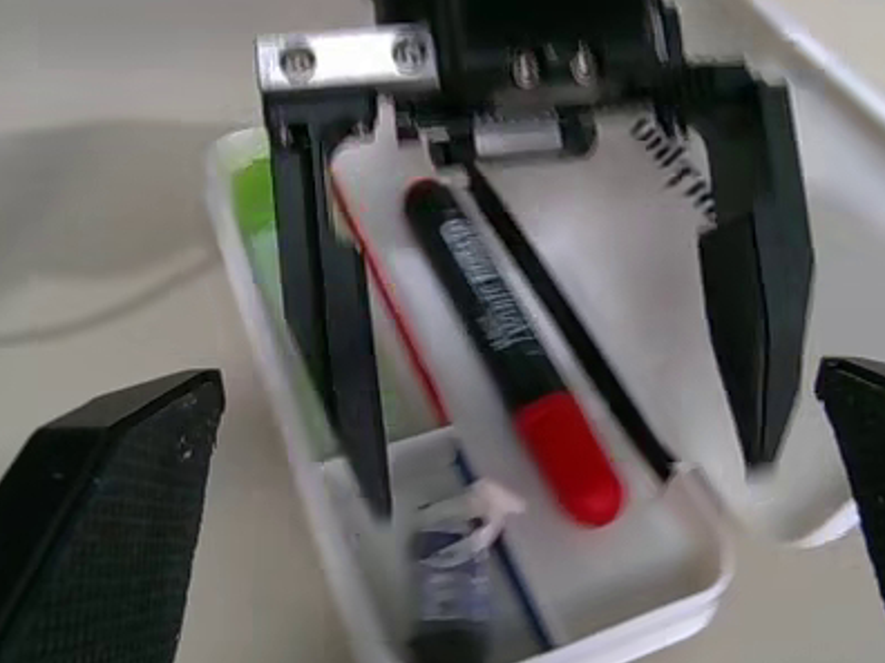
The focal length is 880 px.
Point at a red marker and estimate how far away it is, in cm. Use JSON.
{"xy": [553, 429], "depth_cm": 22.9}
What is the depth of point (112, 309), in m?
0.27
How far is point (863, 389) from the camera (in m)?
0.09
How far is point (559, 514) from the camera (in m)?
0.23
